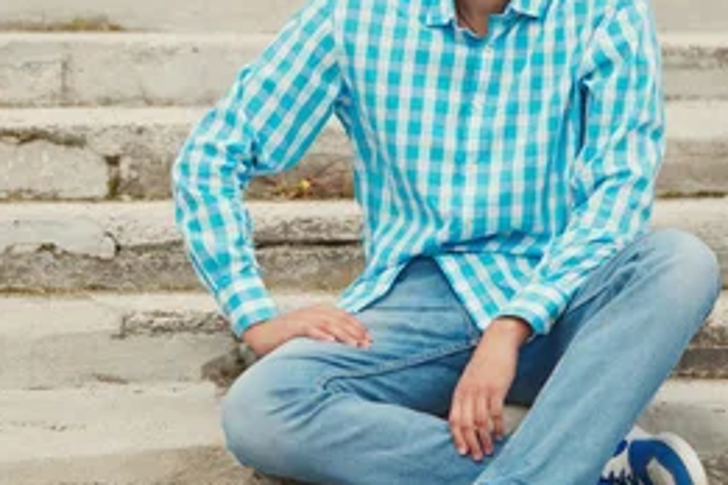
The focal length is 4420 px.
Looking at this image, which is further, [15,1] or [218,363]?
[15,1]

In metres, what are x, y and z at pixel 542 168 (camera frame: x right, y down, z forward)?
(0.30, -0.12, 7.42)

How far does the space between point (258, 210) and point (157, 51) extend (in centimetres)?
80

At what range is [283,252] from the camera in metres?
8.34

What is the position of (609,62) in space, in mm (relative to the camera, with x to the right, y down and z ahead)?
(405, -297, 7307)

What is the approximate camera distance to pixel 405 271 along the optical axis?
752 cm

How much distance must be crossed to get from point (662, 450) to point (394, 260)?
59 cm

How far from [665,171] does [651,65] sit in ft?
5.04

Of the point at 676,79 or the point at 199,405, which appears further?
the point at 676,79

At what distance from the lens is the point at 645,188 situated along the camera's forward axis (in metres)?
7.26

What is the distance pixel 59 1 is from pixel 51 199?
38.0 inches

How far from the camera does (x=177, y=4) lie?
9.63 metres

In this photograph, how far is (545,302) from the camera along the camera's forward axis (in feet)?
23.3

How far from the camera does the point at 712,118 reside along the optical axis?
9.05 meters

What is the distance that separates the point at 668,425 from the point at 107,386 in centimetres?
100

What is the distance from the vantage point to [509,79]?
742 cm

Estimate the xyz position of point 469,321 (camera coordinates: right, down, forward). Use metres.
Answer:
(0.18, 0.13, 7.37)

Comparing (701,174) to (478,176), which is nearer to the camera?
(478,176)

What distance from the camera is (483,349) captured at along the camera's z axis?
23.2ft

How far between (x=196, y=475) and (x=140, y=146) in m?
1.38

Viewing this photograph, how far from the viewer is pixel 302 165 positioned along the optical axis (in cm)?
882
